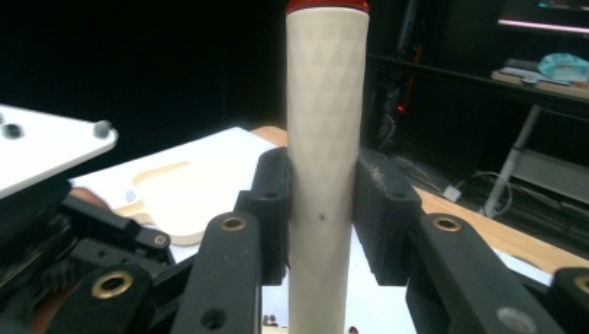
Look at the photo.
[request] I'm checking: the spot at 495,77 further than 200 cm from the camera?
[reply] no
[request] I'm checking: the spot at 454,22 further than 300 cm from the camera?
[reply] no
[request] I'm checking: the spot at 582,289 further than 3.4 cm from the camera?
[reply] yes
